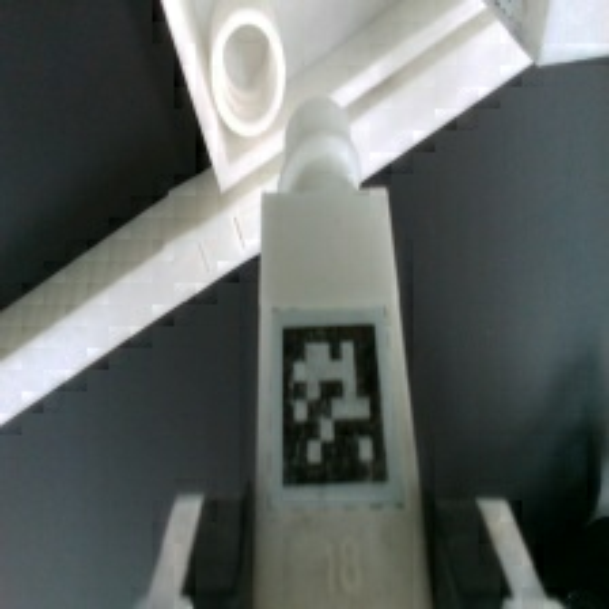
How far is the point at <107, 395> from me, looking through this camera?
That's 276 mm.

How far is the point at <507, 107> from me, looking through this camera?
That's 256 mm.

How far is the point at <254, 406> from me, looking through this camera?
That's 301 mm.

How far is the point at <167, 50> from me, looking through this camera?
That's 208 mm.

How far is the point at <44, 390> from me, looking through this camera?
That's 228 mm.

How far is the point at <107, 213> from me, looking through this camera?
That's 232 mm.

